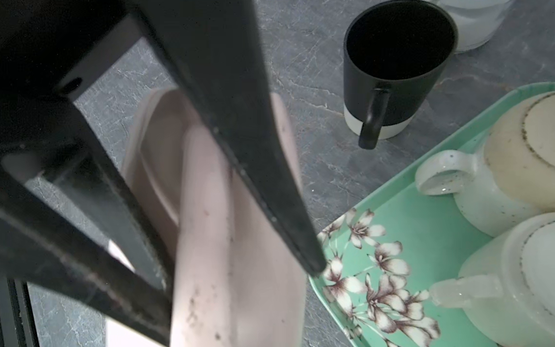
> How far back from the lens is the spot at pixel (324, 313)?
about 32.3 centimetres
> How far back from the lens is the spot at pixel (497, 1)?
about 38.2 centimetres
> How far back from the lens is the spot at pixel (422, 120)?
about 40.7 centimetres
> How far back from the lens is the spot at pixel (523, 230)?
about 26.7 centimetres
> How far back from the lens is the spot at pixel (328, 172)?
about 38.7 centimetres
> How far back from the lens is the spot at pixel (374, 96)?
about 31.6 centimetres
